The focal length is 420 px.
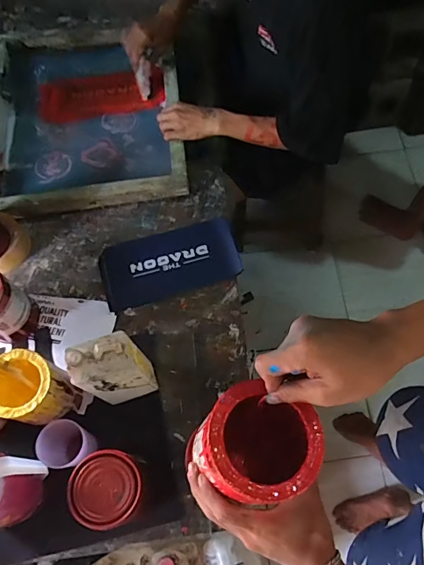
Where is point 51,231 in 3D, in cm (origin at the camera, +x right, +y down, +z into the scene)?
(-36.0, -10.7, 101.6)

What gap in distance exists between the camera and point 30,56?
1.250 m

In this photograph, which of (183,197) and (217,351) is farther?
(183,197)

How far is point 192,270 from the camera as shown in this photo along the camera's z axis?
0.922 meters

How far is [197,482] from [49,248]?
0.739 metres

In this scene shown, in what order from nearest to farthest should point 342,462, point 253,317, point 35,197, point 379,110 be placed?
point 35,197
point 342,462
point 253,317
point 379,110

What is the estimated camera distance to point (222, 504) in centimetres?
36.4

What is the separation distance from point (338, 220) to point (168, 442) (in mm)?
1190

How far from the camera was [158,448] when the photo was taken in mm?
755

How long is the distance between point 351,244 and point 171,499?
124.7cm

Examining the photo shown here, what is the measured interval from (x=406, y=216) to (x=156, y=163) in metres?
1.007

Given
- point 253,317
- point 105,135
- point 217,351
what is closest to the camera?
point 217,351

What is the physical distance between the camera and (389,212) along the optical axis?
5.272 ft

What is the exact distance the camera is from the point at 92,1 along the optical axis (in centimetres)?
136.8

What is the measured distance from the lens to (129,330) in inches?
34.45

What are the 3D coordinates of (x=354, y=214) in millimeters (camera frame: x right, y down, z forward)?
(571, -264, 1671)

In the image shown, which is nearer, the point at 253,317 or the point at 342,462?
the point at 342,462

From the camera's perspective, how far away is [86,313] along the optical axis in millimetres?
905

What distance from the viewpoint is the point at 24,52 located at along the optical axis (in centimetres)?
125.0

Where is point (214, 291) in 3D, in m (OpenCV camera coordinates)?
(0.007, 0.023, 0.889)

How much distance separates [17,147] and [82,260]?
1.201 ft

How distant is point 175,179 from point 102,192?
6.49 inches
